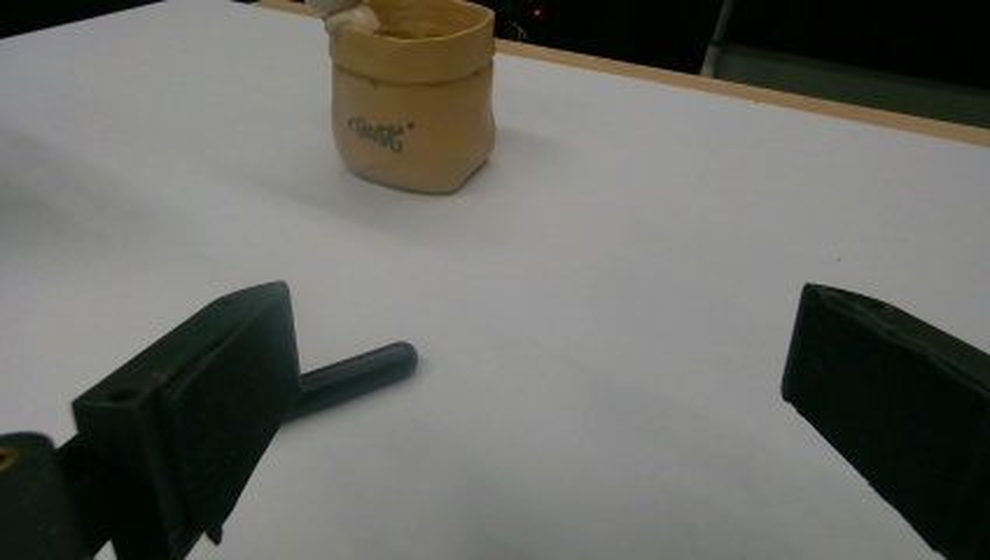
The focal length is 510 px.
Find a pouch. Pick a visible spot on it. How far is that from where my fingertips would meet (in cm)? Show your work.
Where the fingertips would meet: pixel (534, 309), depth ≈ 11.2 cm
Pouch: pixel (412, 99), depth ≈ 22.4 cm
Ahead = object depth − fingertip depth = 22.4 − 11.2 = 11.2 cm
Right of the fingertips ≈ -4.5 cm
Down from the fingertips ≈ -8.6 cm
Total distance = √(ahead² + right² + down²) = √(11.2² + (-4.5)² + (-8.6)²) = 14.8 cm
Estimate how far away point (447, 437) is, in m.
0.155
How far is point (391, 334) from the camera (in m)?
0.188
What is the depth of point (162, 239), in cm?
23.1
